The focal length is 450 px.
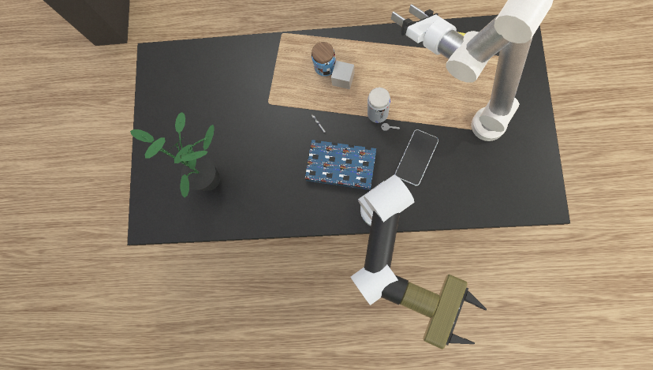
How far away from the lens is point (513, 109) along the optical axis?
1.203 metres

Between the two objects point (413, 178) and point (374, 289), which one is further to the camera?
point (413, 178)

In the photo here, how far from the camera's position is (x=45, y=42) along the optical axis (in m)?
2.276

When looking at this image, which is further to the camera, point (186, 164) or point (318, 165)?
point (318, 165)

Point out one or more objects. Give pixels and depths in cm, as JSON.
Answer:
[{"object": "box", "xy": [341, 164], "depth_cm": 132.4}, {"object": "phone", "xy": [416, 157], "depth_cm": 133.4}, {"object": "jar", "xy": [378, 105], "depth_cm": 124.7}]

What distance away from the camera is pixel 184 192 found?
3.941 ft

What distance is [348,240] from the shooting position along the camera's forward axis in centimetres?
195.0

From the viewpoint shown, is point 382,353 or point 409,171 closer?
point 409,171

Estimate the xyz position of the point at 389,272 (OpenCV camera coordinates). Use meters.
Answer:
(0.141, 0.195, 1.001)

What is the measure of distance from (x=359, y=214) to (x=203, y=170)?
467mm

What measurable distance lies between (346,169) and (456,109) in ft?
1.257

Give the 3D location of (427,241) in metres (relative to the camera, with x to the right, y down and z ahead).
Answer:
(0.434, 0.243, 1.922)

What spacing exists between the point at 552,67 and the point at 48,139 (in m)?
2.383

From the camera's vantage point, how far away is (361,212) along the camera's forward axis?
1288 millimetres

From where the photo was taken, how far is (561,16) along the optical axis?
208.4 cm

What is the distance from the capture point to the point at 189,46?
147.9 centimetres

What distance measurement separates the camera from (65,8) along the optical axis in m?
1.938

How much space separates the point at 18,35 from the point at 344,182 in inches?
80.23
